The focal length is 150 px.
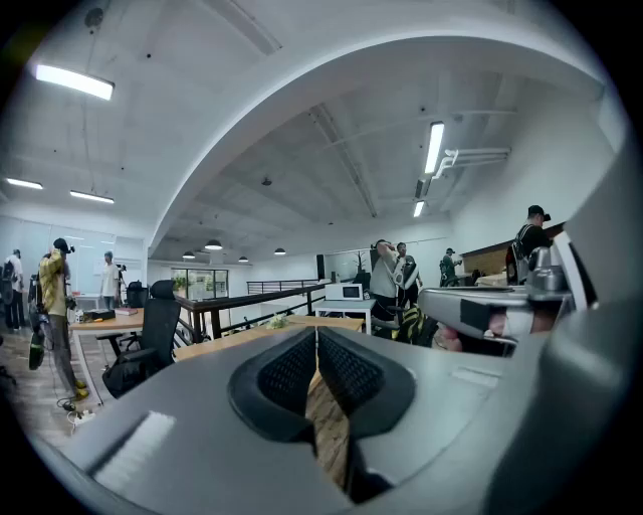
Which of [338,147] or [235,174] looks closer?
[338,147]

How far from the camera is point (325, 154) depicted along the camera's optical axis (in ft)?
9.525

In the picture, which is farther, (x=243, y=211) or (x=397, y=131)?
(x=243, y=211)

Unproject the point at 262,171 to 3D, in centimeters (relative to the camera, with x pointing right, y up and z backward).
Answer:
(-137.7, 204.8, -328.4)

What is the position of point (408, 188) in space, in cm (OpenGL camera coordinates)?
(275.8, 208.2, -408.5)

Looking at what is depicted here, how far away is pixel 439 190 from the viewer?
3.836 meters

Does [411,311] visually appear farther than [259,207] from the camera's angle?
No

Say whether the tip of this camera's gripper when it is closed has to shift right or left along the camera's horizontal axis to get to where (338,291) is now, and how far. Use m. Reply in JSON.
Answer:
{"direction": "right", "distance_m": 0.294}

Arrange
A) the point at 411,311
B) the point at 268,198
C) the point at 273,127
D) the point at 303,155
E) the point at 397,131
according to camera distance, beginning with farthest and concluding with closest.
the point at 268,198
the point at 303,155
the point at 397,131
the point at 411,311
the point at 273,127

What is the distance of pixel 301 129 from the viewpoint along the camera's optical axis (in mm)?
2226

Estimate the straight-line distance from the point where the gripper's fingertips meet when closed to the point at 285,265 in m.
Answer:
7.718

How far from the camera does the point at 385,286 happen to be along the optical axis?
2188 mm

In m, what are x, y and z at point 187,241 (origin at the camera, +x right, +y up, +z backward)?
(-6.313, 0.657, -5.887)

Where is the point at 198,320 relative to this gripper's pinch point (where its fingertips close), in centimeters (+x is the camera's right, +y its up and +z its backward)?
(-91.0, -43.0, -79.2)

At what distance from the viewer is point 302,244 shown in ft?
24.225

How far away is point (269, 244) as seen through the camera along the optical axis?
7.958 metres

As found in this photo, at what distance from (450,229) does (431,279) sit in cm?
217.7

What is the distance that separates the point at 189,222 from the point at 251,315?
619.8cm

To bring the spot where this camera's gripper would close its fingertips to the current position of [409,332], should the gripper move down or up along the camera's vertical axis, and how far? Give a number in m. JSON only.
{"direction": "down", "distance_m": 0.630}

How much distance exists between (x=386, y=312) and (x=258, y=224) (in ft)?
19.576

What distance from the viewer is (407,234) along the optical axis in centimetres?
569.1

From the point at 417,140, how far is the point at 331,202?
3.365 metres

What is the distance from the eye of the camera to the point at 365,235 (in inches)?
252.89

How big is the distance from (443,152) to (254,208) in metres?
5.550

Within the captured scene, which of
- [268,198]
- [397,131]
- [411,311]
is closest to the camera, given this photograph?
[411,311]

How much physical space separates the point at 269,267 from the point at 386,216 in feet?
20.393

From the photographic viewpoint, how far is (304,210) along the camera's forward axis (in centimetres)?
571.4
